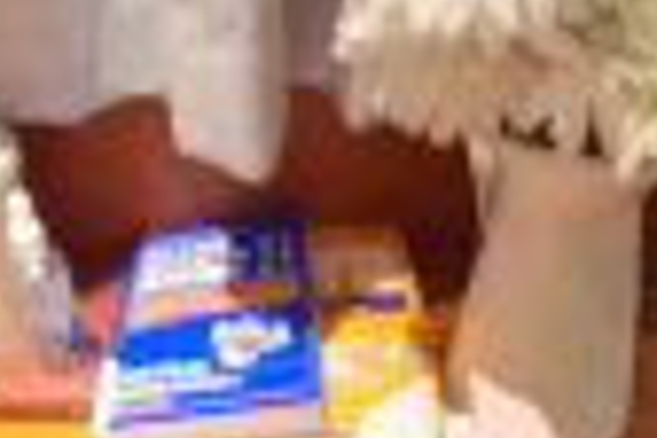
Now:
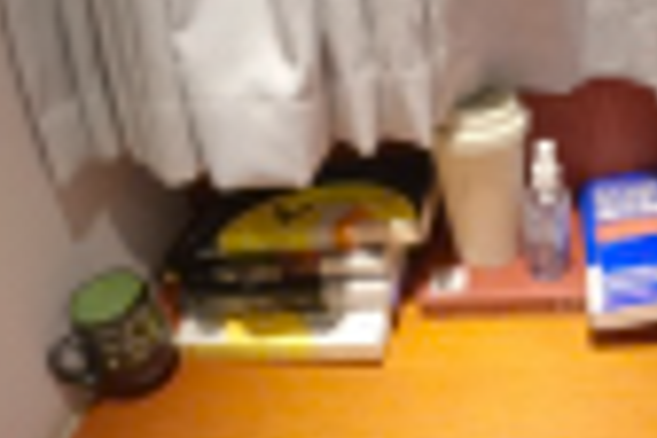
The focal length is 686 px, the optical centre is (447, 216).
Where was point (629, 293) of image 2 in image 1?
[145, 403]
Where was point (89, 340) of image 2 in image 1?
out of view
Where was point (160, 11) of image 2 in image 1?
out of view
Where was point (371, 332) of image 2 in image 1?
out of view
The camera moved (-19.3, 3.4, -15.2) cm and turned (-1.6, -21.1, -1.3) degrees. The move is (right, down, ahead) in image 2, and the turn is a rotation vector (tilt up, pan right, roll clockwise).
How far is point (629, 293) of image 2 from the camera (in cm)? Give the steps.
In image 1: (145, 403)
Lens distortion: too large to triangulate
Depth ≈ 56.4 cm
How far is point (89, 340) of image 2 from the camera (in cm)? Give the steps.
In image 1: out of view, so can't triangulate
Depth ≈ 55.2 cm
